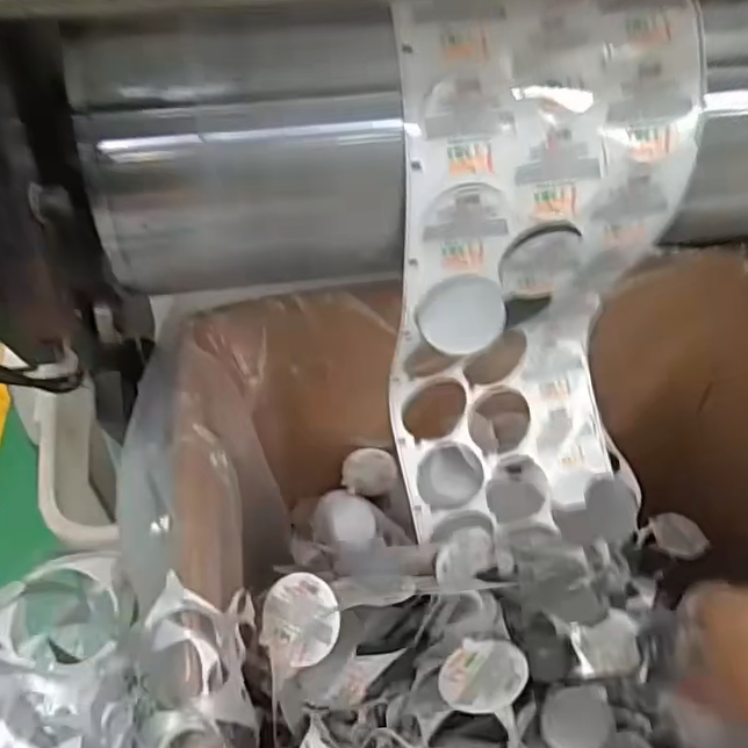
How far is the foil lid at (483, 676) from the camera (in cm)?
43.4
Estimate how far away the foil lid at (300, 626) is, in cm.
44.5
